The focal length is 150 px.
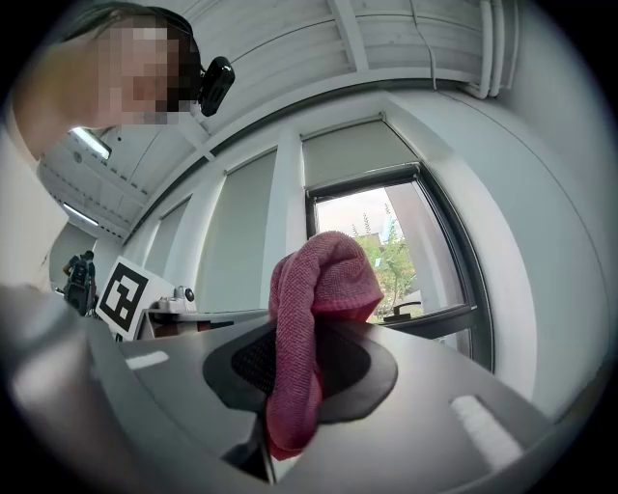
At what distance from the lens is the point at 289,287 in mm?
78

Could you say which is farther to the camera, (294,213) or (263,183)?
(263,183)

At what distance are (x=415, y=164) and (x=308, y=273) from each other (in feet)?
3.25

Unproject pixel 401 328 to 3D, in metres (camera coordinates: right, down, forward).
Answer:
(0.361, 0.327, 0.467)

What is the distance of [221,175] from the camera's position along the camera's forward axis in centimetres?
131.2

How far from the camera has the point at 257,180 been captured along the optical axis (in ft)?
3.55

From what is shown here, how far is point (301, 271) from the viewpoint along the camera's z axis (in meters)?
0.08

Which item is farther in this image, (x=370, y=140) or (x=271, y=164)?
(x=271, y=164)

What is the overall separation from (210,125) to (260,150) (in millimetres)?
693

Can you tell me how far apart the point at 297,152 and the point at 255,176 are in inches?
17.02

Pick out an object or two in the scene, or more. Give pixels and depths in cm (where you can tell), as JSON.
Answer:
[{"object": "cloth", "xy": [323, 280], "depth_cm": 8.2}, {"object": "glass", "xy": [396, 247]}]

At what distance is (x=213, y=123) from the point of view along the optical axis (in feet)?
3.58

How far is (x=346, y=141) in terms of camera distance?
36.70 inches

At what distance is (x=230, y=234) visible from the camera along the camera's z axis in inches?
37.19

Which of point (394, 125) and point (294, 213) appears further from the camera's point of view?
point (394, 125)

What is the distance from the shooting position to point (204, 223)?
1.05 m

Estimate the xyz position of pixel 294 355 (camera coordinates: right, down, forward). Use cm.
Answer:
(-0.8, 6.1, 6.9)

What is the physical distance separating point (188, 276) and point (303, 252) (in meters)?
1.15
